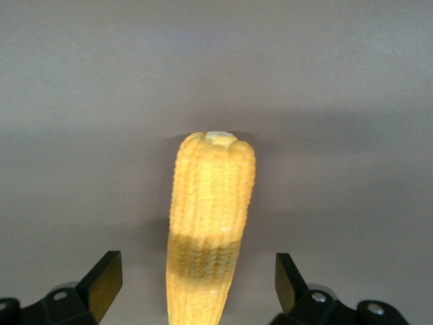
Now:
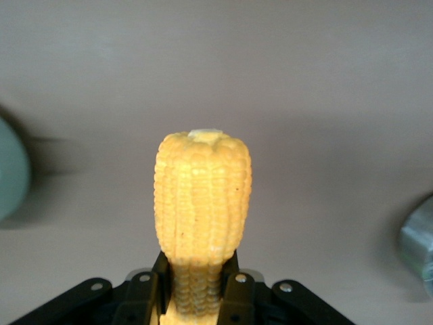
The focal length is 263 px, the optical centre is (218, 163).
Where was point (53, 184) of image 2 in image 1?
out of view
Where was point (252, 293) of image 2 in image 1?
on the gripper
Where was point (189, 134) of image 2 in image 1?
moved
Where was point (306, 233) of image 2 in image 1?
out of view
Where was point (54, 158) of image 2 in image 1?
out of view
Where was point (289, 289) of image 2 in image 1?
on the gripper
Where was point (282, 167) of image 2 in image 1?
[250, 290]
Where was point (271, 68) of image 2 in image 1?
[197, 72]
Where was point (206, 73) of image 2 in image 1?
[40, 95]
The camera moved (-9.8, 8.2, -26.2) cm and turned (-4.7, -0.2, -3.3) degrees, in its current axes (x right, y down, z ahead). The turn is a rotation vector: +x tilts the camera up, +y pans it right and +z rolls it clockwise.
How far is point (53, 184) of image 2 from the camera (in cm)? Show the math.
Match in image 1: out of view, so can't triangulate
Depth by eye ≈ 50.3 cm
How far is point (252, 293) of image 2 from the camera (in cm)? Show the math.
Match in image 1: it moves with the camera, so can't triangulate
Depth by eye ≈ 10.8 cm
